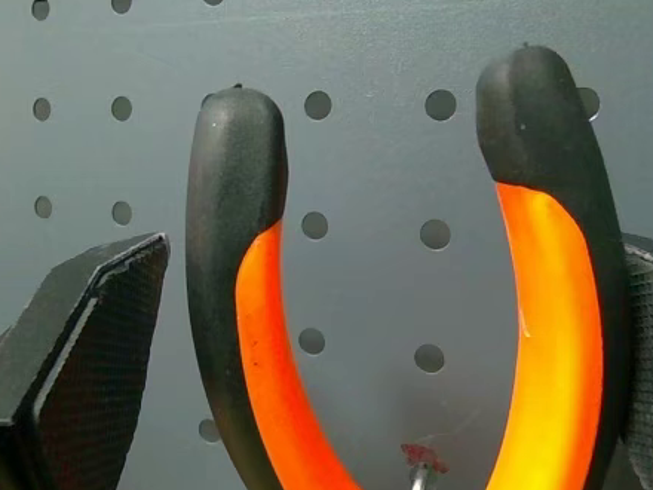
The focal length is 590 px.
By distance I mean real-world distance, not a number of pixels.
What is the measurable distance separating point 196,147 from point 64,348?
0.030 metres

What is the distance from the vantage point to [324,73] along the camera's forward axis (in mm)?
138

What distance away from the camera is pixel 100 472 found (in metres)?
0.072

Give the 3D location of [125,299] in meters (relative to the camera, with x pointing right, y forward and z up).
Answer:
(-0.027, 0.079, -0.007)

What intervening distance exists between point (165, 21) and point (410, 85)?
2.71 inches

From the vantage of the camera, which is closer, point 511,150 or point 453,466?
point 511,150

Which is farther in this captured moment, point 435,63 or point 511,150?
point 435,63

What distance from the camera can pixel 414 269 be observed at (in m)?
0.135

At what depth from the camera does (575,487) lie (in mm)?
77

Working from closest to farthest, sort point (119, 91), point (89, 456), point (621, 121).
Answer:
point (89, 456), point (621, 121), point (119, 91)

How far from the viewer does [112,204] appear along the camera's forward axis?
0.164 meters

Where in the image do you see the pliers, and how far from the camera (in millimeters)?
[546, 352], 78 millimeters

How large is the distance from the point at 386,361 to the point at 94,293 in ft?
0.270

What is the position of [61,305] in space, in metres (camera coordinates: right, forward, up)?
(-0.032, 0.070, -0.007)

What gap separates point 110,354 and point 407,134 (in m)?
0.084

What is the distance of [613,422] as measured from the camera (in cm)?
8.0

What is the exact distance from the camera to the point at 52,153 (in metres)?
0.169

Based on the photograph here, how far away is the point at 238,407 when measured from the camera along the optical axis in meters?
0.078
